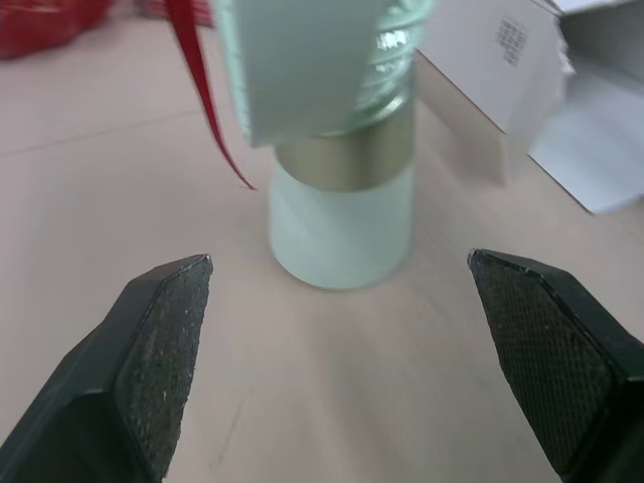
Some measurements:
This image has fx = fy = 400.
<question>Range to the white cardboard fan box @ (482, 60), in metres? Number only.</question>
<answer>0.28</answer>
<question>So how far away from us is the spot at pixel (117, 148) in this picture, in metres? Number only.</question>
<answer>0.26</answer>
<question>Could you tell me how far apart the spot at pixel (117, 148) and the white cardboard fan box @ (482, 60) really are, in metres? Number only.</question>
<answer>0.26</answer>
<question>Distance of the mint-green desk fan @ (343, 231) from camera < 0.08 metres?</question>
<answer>Nope</answer>
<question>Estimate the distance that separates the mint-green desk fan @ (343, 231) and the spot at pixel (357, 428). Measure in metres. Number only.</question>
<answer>0.08</answer>
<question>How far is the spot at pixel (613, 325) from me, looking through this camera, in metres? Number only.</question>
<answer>0.06</answer>
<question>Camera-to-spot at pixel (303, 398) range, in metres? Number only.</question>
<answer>0.17</answer>
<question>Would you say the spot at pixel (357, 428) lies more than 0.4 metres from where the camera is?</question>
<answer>Nope</answer>
